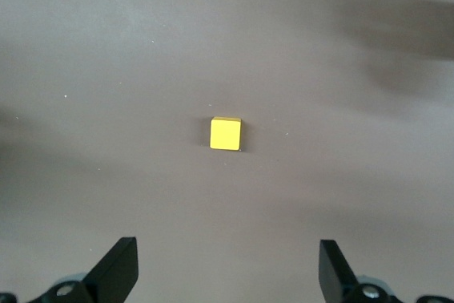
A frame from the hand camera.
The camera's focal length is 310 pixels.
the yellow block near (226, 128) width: 49 millimetres.
